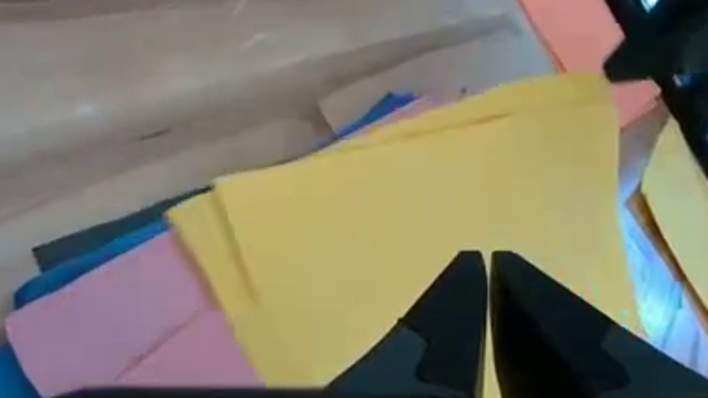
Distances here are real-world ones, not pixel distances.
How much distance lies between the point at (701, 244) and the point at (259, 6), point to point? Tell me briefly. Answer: Around 50.5 cm, point to point.
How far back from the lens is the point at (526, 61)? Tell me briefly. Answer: Its depth is about 42.9 cm.
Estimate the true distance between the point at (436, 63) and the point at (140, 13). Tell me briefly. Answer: ~17.7 cm
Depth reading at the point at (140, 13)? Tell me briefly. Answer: 21.1 cm, roughly.
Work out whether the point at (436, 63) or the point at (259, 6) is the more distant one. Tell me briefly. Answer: Farther: the point at (436, 63)
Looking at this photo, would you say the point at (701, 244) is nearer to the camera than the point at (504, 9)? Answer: no
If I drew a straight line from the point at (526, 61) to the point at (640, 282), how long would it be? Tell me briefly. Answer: I'd say 18.6 cm.
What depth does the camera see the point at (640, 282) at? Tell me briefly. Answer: Depth: 40.5 cm.
